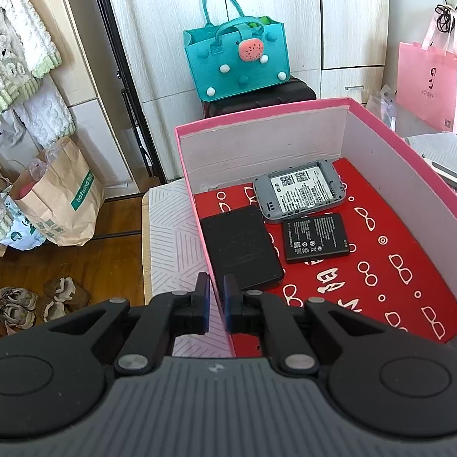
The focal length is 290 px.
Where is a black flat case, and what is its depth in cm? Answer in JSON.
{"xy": [241, 245], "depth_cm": 26.8}
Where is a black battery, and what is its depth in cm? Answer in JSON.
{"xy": [317, 237], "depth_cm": 26.7}
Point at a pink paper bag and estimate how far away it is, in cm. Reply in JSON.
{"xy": [431, 85], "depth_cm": 69.1}
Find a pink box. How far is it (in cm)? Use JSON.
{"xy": [439, 192], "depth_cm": 18.9}
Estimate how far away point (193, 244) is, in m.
0.305
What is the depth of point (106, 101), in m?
1.049
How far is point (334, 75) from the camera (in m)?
1.011
